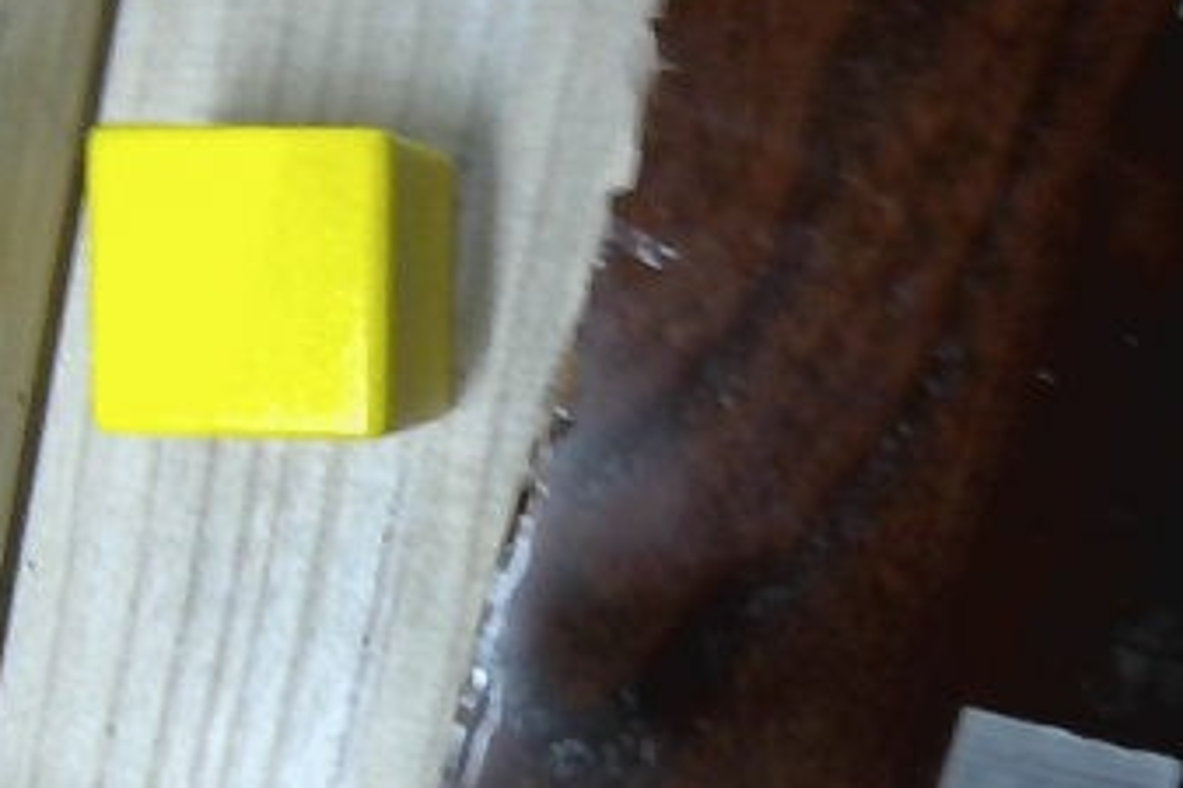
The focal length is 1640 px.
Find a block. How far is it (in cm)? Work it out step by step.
Position in the image: (271, 267)
Edge pixels: (92, 281), (449, 281)
Span in the image = 449 - 92 = 357 px
Actual span ≈ 5.4 cm
Distance from the camera = focal length · actual span / span in the image = 1640 · 5.4 / 357 = 24.8 cm
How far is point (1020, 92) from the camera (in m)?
0.220
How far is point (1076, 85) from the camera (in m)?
0.220
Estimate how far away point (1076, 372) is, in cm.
22.6
